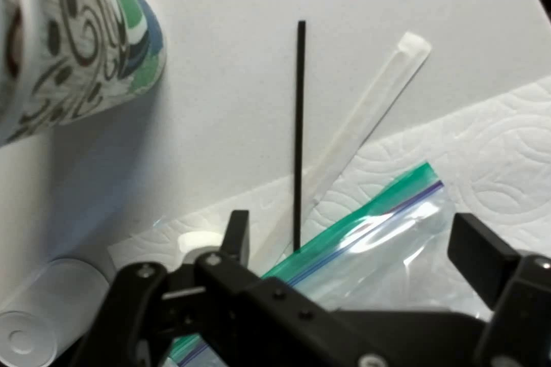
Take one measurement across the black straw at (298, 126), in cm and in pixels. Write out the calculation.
Real size: about 12.1 cm
Endpoints: (296, 250), (301, 20)
Size in pixels = sqrt((301 - 296)^2 + (250 - 20)^2) = 230 px
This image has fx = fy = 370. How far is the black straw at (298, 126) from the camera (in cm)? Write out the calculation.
Distance = focal length * real size / size in pixels = 370 * 12.1 / 230 = 19.5 cm
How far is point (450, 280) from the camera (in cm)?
20.7
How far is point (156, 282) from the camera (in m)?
0.102
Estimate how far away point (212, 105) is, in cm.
19.8
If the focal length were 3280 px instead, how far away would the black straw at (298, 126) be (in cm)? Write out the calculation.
Distance = focal length * real size / size in pixels = 3280 * 12.1 / 230 = 172.6 cm
